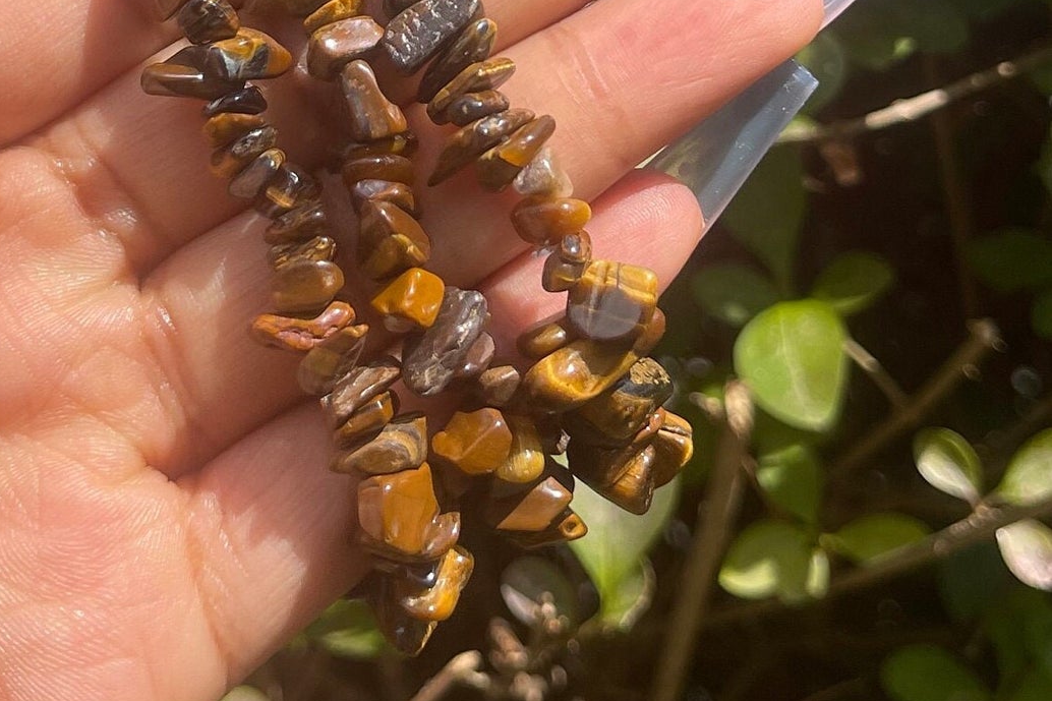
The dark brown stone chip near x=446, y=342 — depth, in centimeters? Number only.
22.2
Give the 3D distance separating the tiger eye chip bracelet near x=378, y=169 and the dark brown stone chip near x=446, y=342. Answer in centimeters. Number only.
1.8
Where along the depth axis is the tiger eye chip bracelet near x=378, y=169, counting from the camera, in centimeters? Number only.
22.4
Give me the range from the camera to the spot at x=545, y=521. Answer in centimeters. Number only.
22.3
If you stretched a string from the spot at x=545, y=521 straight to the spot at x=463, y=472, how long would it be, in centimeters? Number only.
0.9
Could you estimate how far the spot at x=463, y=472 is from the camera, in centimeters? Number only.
22.2
